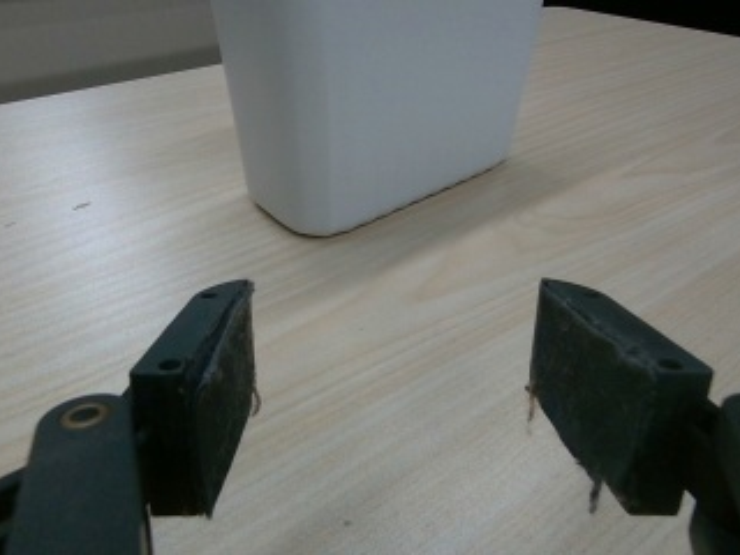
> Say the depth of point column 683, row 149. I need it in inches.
11.9
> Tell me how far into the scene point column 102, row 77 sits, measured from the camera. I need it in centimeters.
134.4
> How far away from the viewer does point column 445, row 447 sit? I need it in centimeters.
13.6
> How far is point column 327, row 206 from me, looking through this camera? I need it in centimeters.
20.8
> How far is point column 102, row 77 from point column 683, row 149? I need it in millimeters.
1471
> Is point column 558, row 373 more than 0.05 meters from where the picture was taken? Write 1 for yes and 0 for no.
1
